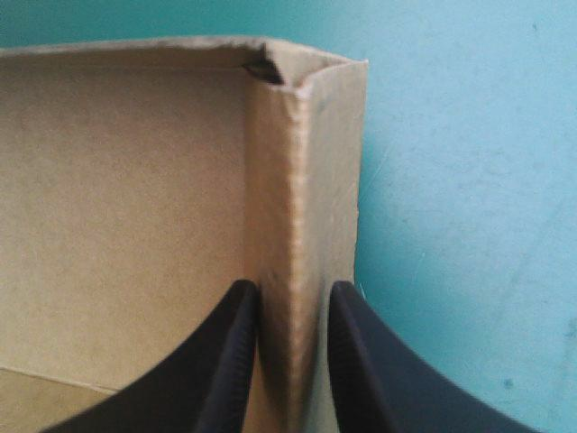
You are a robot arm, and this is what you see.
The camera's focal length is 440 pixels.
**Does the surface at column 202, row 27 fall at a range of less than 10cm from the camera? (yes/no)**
No.

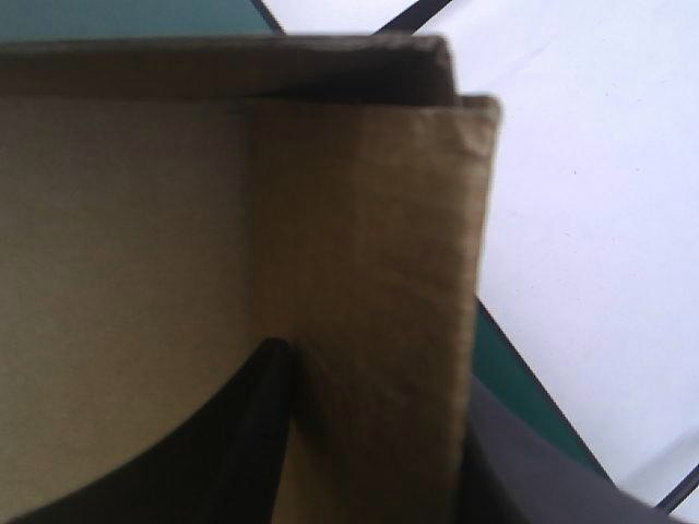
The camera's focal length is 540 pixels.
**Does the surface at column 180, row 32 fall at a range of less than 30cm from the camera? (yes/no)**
Yes.

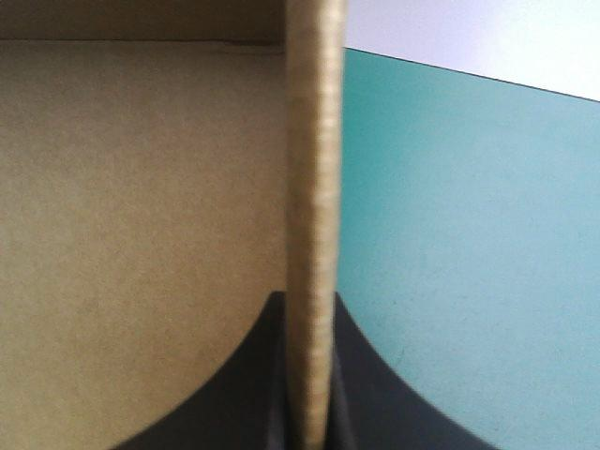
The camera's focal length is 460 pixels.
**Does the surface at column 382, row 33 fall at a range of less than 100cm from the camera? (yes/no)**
Yes.

